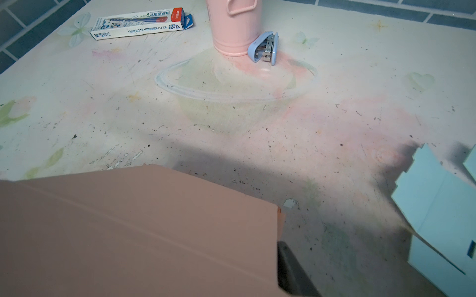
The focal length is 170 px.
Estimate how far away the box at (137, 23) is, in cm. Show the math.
Actual size ≈ 20.0 cm
Endpoints: (91, 29), (191, 17)
Size in the image = √((191 - 91)² + (29 - 17)²) = 101 px
Depth = focal length × actual size / size in the image = 170 × 20.0 / 101 = 33.7 cm
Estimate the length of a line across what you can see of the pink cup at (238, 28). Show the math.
Actual size ≈ 8.5 cm
Endpoints: (211, 28), (260, 28)
Size in the image = 260 - 211 = 49 px
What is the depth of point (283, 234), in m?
0.19
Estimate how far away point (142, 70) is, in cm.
30.6
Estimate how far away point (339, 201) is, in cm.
19.9
